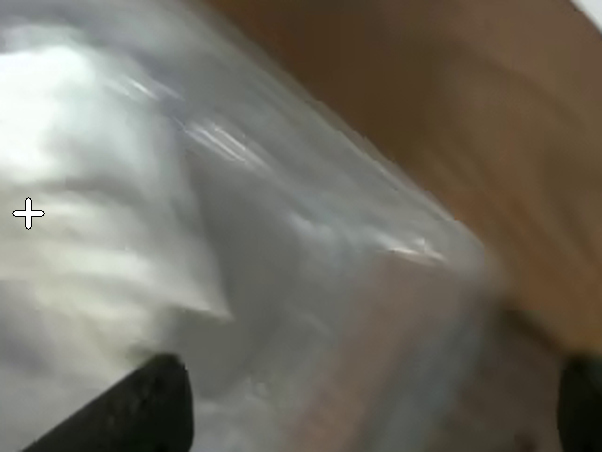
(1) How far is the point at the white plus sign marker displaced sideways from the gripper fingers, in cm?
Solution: 14.1 cm left
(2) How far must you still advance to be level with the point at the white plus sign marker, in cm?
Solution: Around 14.6 cm
